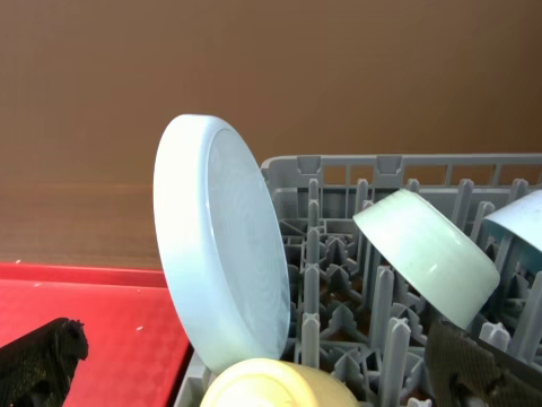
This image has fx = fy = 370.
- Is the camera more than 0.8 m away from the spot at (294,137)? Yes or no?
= no
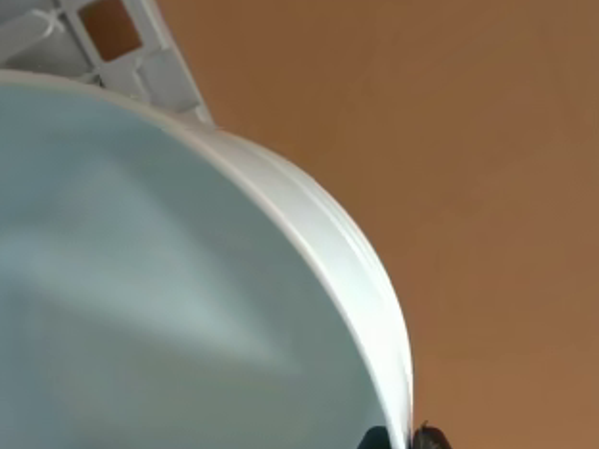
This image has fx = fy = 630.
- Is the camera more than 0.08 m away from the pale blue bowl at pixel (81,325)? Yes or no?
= yes
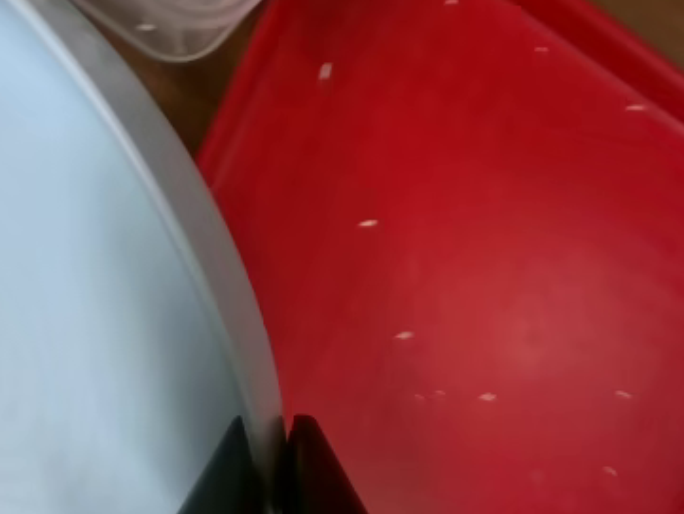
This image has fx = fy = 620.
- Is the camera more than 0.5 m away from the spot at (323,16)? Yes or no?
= no
